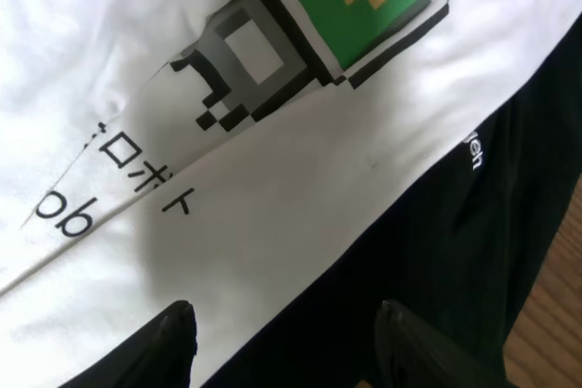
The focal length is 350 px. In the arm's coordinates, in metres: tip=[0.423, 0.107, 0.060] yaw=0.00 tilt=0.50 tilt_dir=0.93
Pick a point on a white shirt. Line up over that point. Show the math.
White shirt: at (262, 205)
Spot straight below the gripper: (246, 269)
Gap right in the picture ≈ 0.007 m
Gap up in the picture ≈ 0.026 m
Picture right, in the arm's axes = (cos(yaw), sin(yaw)) = (cos(0.00), sin(0.00)) = (1.000, 0.000)
Picture up, in the arm's axes = (-sin(yaw), cos(yaw)) = (0.000, 1.000)
Move = gap right · picture right + gap up · picture up = 0.007 · (1.000, 0.000) + 0.026 · (0.000, 1.000) = (0.007, 0.026) m
Target = tip + move = (0.423, 0.107) + (0.007, 0.026) = (0.430, 0.133) m
Length of the move = √(0.007² + 0.026²) = 0.027 m
Lined up to begin with (within 0.02 m)? 0.027 ≥ 0.02, so no
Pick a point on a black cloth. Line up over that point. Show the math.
Black cloth: at (479, 248)
Spot straight below the gripper: (246, 269)
Gap right in the picture ≈ 0.121 m
Gap up in the picture ≈ 0.002 m
Picture right, in the arm's axes = (cos(yaw), sin(yaw)) = (cos(0.00), sin(0.00)) = (1.000, 0.000)
Picture up, in the arm's axes = (-sin(yaw), cos(yaw)) = (0.000, 1.000)
Move = gap right · picture right + gap up · picture up = 0.121 · (1.000, 0.000) + 0.002 · (0.000, 1.000) = (0.121, 0.002) m
Target = tip + move = (0.423, 0.107) + (0.121, 0.002) = (0.544, 0.109) m
Length of the move = √(0.121² + 0.002²) = 0.121 m
Lined up to begin with (within 0.02 m)? 0.121 ≥ 0.02, so no
